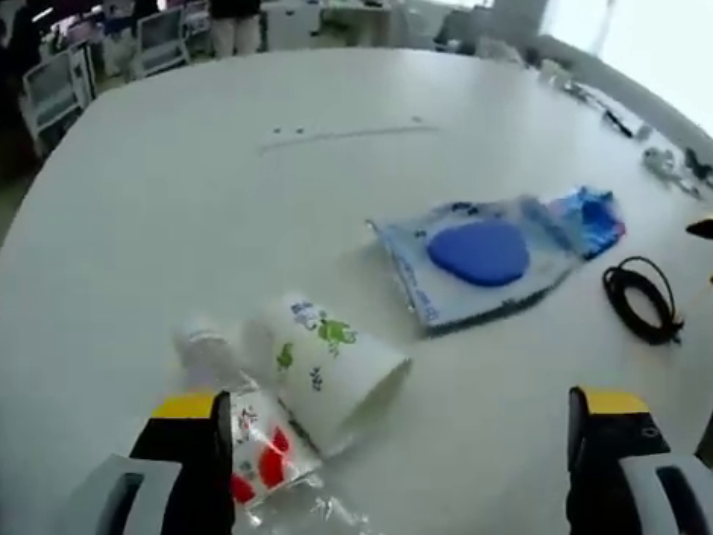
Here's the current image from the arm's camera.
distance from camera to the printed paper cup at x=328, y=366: 0.15 meters
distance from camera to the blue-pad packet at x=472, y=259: 0.27 meters
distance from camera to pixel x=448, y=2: 2.53 meters
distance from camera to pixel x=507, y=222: 0.32 meters
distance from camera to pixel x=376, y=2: 2.49 meters
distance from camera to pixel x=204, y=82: 0.59 meters
